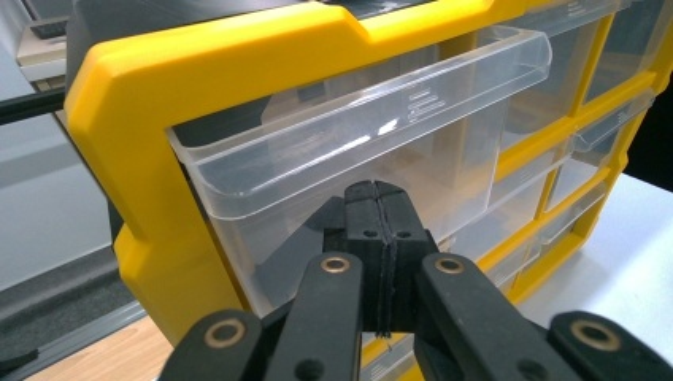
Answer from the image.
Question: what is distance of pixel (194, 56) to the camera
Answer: 7.5 centimetres

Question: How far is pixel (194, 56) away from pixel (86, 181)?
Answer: 133.6 centimetres

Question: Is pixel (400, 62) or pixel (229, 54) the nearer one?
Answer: Pixel (229, 54)

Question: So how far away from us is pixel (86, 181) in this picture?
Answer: 114.0 centimetres

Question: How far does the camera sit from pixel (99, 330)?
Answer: 109.8 centimetres

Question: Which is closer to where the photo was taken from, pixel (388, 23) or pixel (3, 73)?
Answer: Pixel (388, 23)

